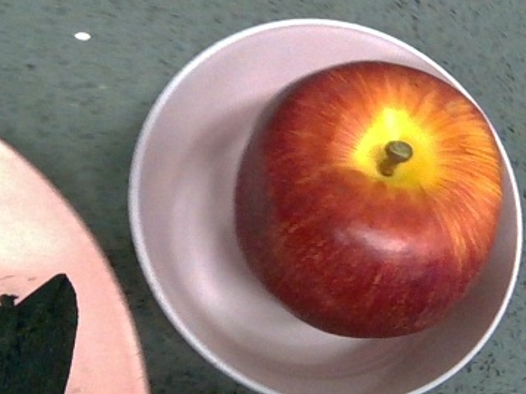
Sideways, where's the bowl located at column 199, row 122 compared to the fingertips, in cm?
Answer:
Looks like 3 cm left.
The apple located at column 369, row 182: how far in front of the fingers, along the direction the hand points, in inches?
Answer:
That'd be 2 in.
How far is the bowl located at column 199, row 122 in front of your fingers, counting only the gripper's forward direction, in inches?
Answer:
It's 4 in.
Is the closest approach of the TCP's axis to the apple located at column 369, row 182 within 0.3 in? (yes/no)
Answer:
No.
